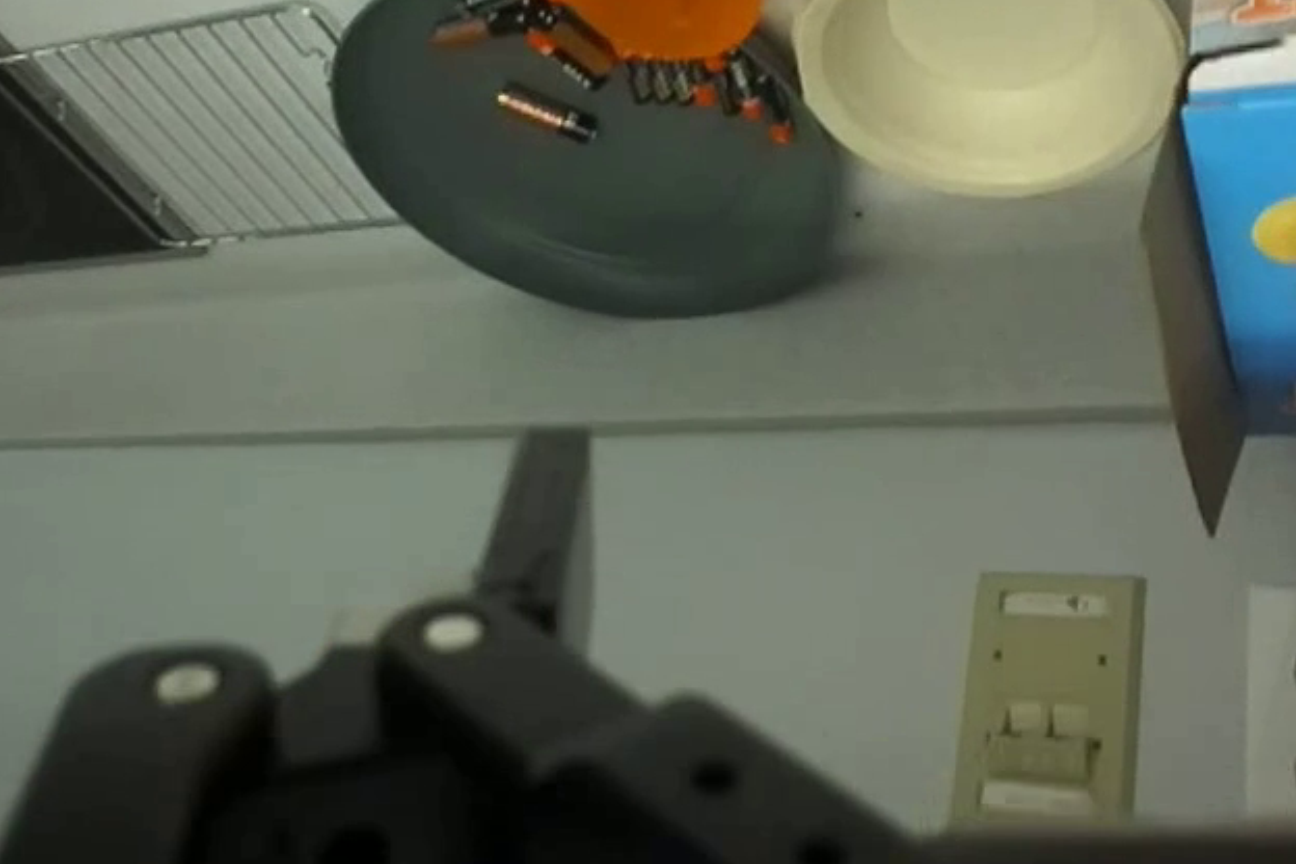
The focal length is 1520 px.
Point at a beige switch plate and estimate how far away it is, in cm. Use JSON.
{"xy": [1054, 644], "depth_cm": 63.3}
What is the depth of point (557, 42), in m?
0.706
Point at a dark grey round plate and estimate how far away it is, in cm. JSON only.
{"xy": [657, 223], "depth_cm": 79.1}
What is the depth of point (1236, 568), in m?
0.621
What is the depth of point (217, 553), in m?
0.876
